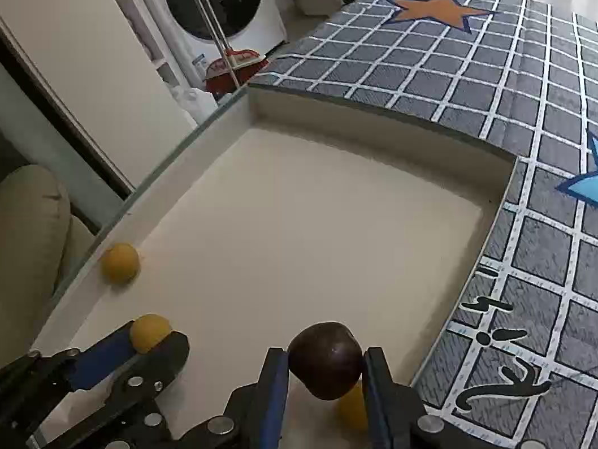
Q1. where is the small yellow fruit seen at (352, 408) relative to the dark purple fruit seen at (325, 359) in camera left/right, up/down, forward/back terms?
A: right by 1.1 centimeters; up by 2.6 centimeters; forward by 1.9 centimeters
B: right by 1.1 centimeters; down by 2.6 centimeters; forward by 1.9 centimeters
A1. B: right by 1.1 centimeters; down by 2.6 centimeters; forward by 1.9 centimeters

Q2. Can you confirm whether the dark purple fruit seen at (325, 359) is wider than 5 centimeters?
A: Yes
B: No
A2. B: No

